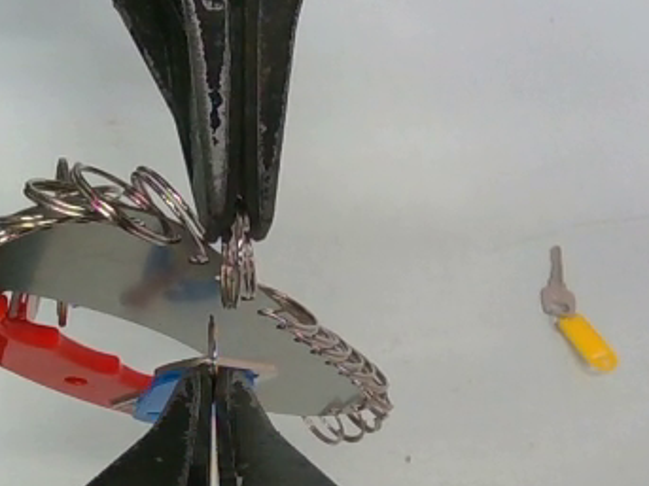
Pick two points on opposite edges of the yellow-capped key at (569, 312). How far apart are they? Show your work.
True size ≈ 7.1 cm
Edges: (550, 276), (600, 371)
Size in pixels = sqrt((600 - 550)^2 + (371 - 276)^2) = 107 px
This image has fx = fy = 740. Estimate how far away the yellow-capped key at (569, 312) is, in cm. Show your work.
Depth = focal length * true size / size in pixels = 740 * 7.1 / 107 = 49.1 cm
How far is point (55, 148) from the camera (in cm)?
42.8
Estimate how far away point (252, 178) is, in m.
0.14
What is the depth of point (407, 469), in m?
0.43
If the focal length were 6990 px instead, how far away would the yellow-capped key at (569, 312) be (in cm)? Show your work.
Depth = focal length * true size / size in pixels = 6990 * 7.1 / 107 = 463.8 cm
